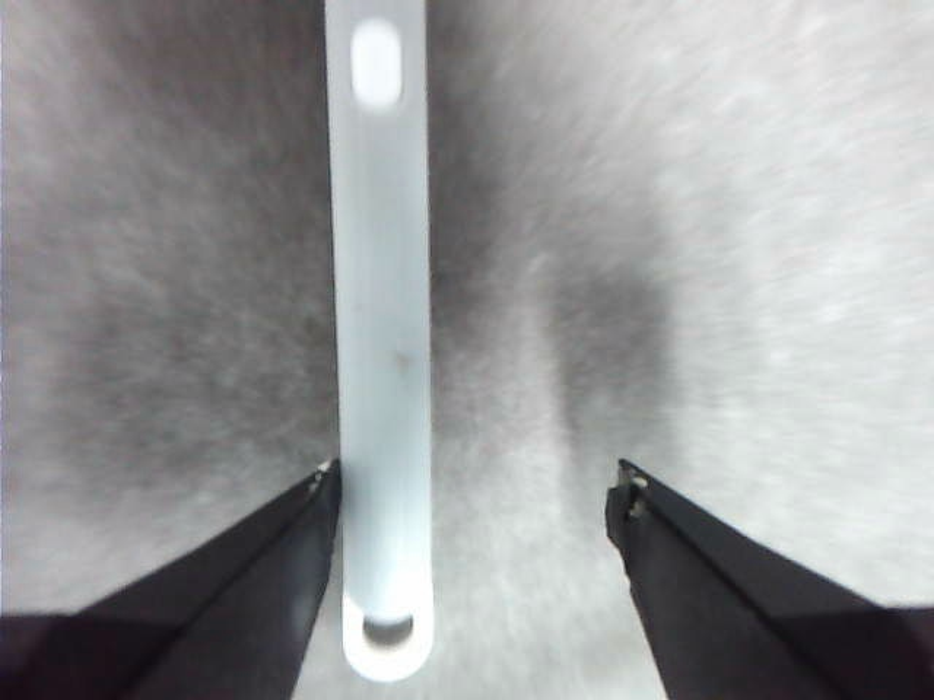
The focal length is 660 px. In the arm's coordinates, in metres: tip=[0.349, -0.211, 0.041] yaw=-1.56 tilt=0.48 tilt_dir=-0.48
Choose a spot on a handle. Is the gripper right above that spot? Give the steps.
Handle: pixel (381, 336)
Where the gripper would land: (452, 488)
Error right in the picture ≈ -0.019 m
Error up in the picture ≈ 0.032 m
Picture right, in the arm's axes = (cos(yaw), sin(yaw)) = (cos(-1.56), sin(-1.56)) = (0.011, -1.000)
Picture up, in the arm's axes = (-sin(yaw), cos(yaw)) = (1.000, 0.011)
Move = error right × picture right + error up × picture up = -0.019 × (0.011, -1.000) + 0.032 × (1.000, 0.011) = (0.032, 0.019) m
New position = tip + move = (0.349, -0.211) + (0.032, 0.019) = (0.381, -0.192) m
Length of the move = √(0.032² + 0.019²) = 0.037 m
Lined up (within 0.02 m)? 0.037 ≥ 0.02, so no
